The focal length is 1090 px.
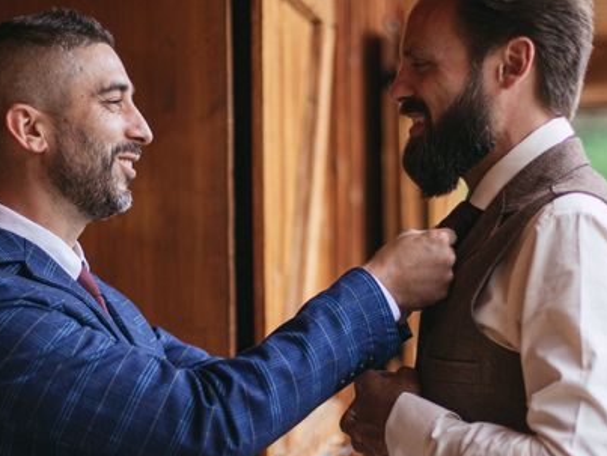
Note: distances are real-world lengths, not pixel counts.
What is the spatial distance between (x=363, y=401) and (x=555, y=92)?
58 cm

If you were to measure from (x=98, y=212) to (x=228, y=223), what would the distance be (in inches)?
23.1

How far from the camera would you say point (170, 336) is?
2.21 metres

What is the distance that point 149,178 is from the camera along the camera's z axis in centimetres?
247

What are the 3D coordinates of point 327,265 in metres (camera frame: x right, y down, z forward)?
(0.08, 0.12, 3.43)

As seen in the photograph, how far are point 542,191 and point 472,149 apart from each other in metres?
0.19

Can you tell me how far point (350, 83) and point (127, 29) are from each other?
156 centimetres

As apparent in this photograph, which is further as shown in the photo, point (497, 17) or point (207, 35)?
point (207, 35)

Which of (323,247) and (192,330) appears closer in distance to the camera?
(192,330)

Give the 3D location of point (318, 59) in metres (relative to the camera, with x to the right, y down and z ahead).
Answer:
(0.04, -0.48, 3.08)

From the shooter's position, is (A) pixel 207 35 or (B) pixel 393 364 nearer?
(A) pixel 207 35

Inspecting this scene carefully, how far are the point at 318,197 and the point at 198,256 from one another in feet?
2.01

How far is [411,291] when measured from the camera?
1691 mm

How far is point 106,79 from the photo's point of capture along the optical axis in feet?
6.24

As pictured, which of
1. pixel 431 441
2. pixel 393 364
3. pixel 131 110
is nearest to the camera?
pixel 431 441

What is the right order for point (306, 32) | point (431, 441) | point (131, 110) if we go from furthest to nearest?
point (306, 32)
point (131, 110)
point (431, 441)

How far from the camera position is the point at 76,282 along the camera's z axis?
71.0 inches

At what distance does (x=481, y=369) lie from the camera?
1.61 metres

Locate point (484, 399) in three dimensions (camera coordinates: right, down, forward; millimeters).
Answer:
(266, 253, 1611)

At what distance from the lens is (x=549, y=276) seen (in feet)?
4.92

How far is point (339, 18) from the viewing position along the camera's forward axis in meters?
3.70

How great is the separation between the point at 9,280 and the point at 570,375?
2.76 ft

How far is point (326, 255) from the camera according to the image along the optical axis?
11.1ft
